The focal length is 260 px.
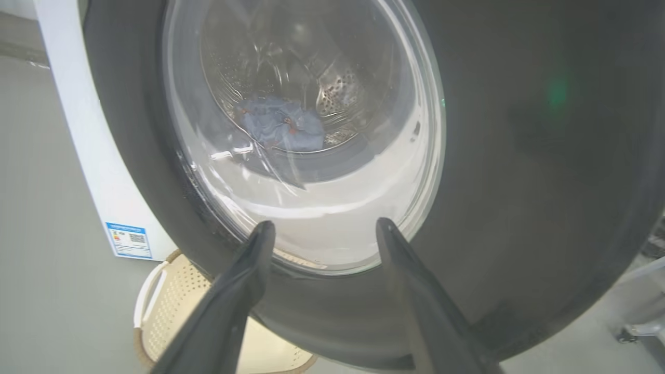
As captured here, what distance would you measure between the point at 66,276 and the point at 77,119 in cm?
35.8

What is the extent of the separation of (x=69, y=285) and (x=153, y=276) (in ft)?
0.749

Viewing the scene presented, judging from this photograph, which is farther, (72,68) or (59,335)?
(59,335)

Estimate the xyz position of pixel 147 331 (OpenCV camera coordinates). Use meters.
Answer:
(-0.265, 0.215, 0.350)

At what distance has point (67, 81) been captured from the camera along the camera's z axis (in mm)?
272

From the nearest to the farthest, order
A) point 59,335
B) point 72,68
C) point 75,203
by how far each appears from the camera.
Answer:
point 72,68 < point 59,335 < point 75,203

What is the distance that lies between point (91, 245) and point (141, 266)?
11.5cm

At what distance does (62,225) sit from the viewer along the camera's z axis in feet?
1.703

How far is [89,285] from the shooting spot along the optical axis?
46.0cm

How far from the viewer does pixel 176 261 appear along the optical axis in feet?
1.417

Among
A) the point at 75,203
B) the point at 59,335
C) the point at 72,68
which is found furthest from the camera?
the point at 75,203

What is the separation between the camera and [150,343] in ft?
1.159

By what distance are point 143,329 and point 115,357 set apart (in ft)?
0.476

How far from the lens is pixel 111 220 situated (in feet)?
1.403

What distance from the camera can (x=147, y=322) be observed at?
0.356 metres

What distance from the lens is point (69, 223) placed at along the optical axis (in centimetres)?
52.7

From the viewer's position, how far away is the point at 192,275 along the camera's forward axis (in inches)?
19.08

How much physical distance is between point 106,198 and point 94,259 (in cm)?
21.0

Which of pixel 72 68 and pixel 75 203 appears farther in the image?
pixel 75 203

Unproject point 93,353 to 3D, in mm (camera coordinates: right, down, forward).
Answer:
(-396, 285, 393)

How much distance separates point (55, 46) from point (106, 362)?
18.55 inches

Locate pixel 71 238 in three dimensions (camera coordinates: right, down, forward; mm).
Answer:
(-552, 119, 508)
